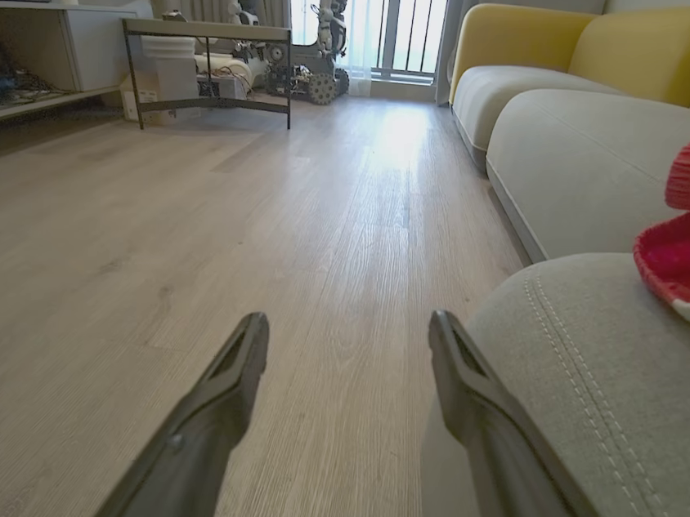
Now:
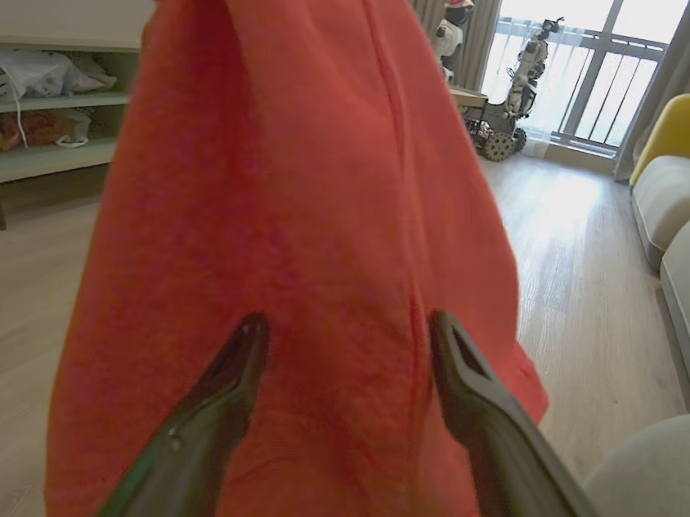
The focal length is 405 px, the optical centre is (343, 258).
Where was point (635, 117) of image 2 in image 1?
[441, 41]
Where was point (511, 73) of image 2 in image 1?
[315, 9]
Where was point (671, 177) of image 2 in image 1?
[480, 81]
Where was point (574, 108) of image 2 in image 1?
[386, 41]
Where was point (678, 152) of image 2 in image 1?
[483, 62]
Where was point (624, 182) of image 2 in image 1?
[445, 105]
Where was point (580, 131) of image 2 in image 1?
[396, 64]
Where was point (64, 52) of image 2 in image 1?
out of view
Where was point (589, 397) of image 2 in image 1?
[442, 300]
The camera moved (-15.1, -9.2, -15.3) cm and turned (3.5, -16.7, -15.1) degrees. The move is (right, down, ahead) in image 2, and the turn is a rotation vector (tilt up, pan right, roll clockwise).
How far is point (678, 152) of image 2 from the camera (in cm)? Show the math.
Match in image 1: (483, 62)
Lens distortion: too large to triangulate
Estimated depth: about 230.1 cm
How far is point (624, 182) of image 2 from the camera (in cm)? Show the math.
Match in image 1: (445, 105)
Lens distortion: small
With the camera's turn undone = (445, 105) rotated by (-3.5, 16.7, 15.1) degrees = (620, 165)
Disparity in y = 165 - 182 = -17 px
Pixels from centre = 165 - 258 = -93 px
Depth = (focal length * move down - pixels from centre * move ahead) / disparity = (405 * (-9.2) - (-93) * (-15.3)) / (-17) = (-3726 - 1422.9) / (-17) = -5148.9 / (-17) = 302.9 cm
